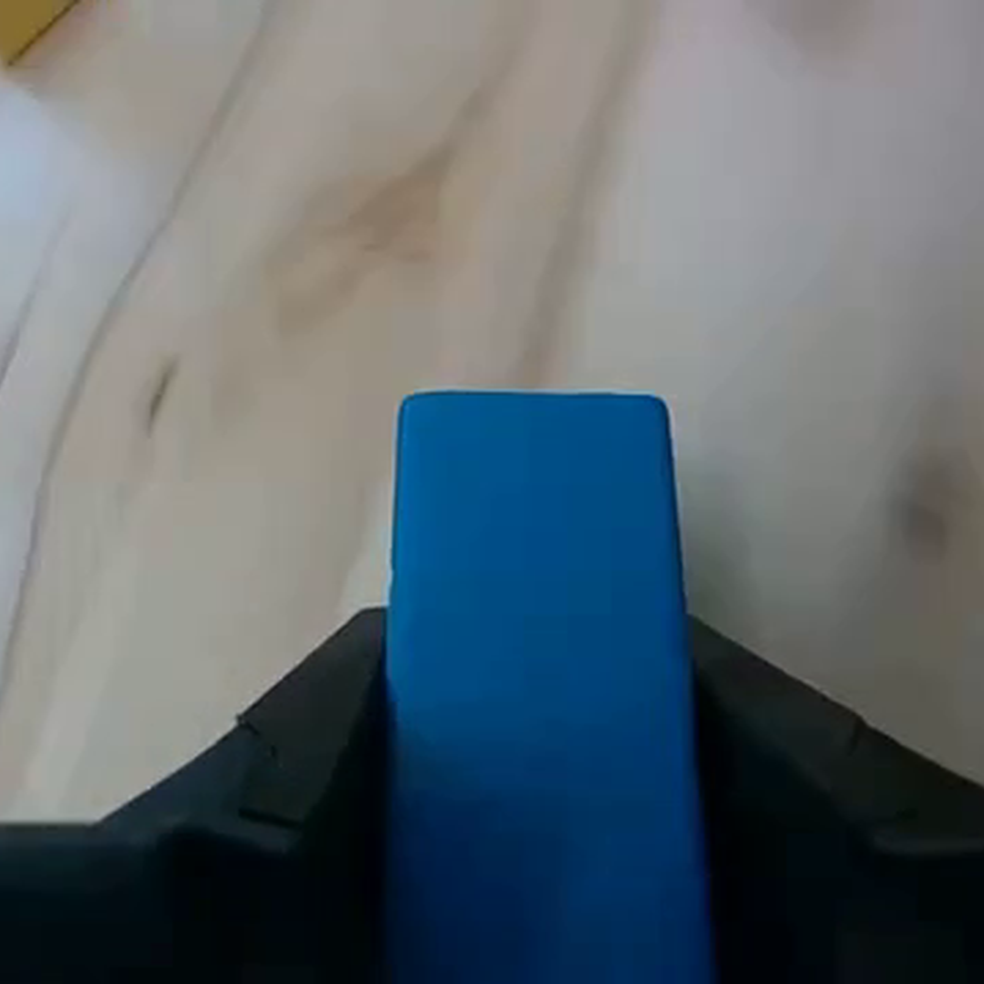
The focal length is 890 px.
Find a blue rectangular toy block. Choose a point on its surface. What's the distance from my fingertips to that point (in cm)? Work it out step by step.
Where the fingertips would meet: at (525, 657), depth ≈ 11.0 cm
Blue rectangular toy block: at (538, 659), depth ≈ 7.9 cm
Forward = object depth − fingertip depth = 7.9 − 11.0 = -3.1 cm
Right of the fingertips ≈ -0.2 cm
Down from the fingertips ≈ -0.5 cm
Total distance = √(forward² + right² + down²) = √((-3.1)² + (-0.2)² + (-0.5)²) = 3.1 cm
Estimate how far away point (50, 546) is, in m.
0.148
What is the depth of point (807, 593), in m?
0.113
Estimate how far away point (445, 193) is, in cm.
14.4
